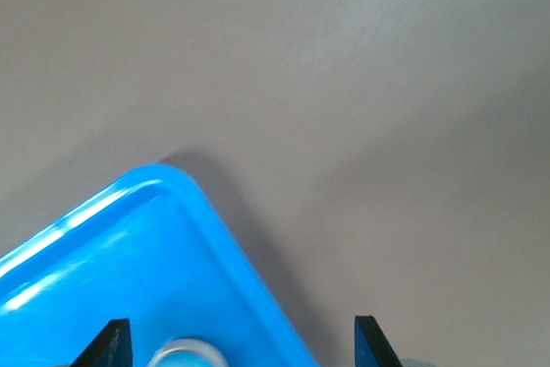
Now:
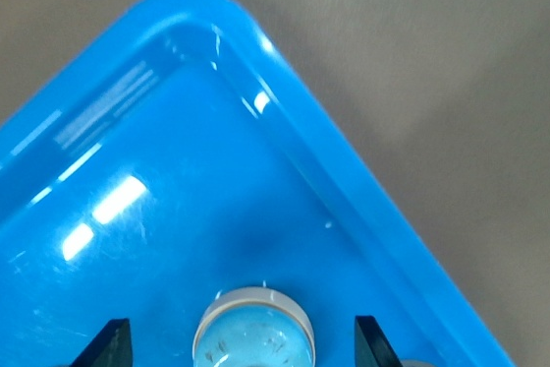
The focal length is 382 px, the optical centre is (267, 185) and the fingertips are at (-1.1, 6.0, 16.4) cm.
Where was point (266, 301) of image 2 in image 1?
[197, 350]
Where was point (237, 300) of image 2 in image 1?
[177, 347]
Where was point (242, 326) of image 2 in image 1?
[178, 365]
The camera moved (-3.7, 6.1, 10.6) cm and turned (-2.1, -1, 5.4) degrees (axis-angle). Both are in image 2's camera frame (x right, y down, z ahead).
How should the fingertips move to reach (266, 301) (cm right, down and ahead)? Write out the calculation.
In image 1: (197, 350)
Lens distortion: small
With the camera's turn undone = (197, 350) rotated by (2.1, 1, -5.4) degrees = (220, 339)
Parallax in x = 220 - 266 = -46 px
Pixels from centre = 220 - 267 = -47 px
Depth = (focal length * move right - pixels from centre * move ahead) / parallax = (382 * (-3.7) - (-47) * 10.6) / (-46) = (-1413.4 - (-498.2)) / (-46) = -915.2 / (-46) = 19.9 cm
Right of the camera = (x - centre x) * depth / focal length = (266 - 267) * 19.9 / 382 = -0.1 cm
Down from the camera = (y - centre y) * depth / focal length = (301 - 185) * 19.9 / 382 = 6.0 cm
From the fingertips = (right, down, depth) - fingertips = (-0.1, 6.0, 19.9) - (-1.1, 6.0, 16.4) = (1.0, 0.0, 3.5) cm
Between the fingers? no
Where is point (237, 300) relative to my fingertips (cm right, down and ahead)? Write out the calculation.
In image 1: (177, 347)
Lens distortion: small
With the camera's turn undone = (177, 347) rotated by (2.1, 1, -5.4) degrees = (200, 337)
Parallax in x = 200 - 237 = -37 px
Pixels from centre = 200 - 267 = -67 px
Depth = (focal length * move right - pixels from centre * move ahead) / parallax = (382 * (-3.7) - (-67) * 10.6) / (-37) = (-1413.4 - (-710.2)) / (-37) = -703.2 / (-37) = 19.0 cm
Right of the camera = (x - centre x) * depth / focal length = (237 - 267) * 19.0 / 382 = -1.5 cm
Down from the camera = (y - centre y) * depth / focal length = (300 - 185) * 19.0 / 382 = 5.7 cm
From the fingertips = (right, down, depth) - fingertips = (-1.5, 5.7, 19.0) - (-1.1, 6.0, 16.4) = (-0.4, -0.3, 2.6) cm
Between the fingers? no
